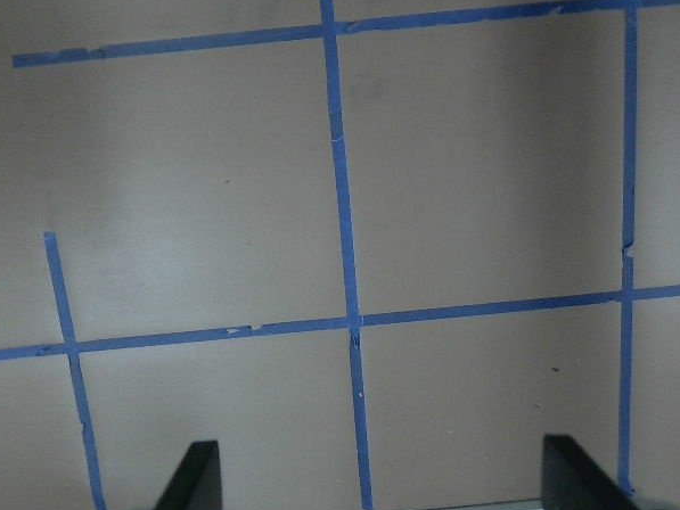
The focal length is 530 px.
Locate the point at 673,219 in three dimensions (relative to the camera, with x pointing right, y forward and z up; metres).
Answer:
(0.284, 0.445, 0.031)

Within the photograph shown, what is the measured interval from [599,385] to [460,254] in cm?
17.9

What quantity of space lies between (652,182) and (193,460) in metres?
0.44

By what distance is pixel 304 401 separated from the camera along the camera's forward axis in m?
0.47

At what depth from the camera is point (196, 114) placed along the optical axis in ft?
1.39

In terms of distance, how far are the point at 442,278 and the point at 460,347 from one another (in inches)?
2.59

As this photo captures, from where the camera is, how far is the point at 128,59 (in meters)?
0.41

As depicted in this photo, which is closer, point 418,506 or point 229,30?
point 229,30

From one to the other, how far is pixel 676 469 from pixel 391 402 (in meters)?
0.28

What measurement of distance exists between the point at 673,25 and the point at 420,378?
1.167ft

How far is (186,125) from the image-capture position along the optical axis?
1.396 ft

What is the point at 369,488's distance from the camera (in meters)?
0.49

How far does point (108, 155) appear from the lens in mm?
429

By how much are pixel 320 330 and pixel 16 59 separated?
32.8 centimetres

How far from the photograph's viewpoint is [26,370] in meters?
0.46

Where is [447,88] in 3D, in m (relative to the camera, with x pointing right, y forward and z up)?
(0.086, 0.422, 0.134)

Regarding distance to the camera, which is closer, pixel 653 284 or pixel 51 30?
pixel 51 30

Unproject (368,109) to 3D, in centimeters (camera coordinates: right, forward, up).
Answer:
(2.3, 42.5, 11.7)

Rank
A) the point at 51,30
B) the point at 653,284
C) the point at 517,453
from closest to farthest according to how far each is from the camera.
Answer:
the point at 51,30
the point at 653,284
the point at 517,453

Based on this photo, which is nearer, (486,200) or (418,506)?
(486,200)

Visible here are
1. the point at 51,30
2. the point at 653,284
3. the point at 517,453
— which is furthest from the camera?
the point at 517,453

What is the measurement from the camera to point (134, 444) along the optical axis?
47.9 cm

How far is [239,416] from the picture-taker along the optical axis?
0.47m
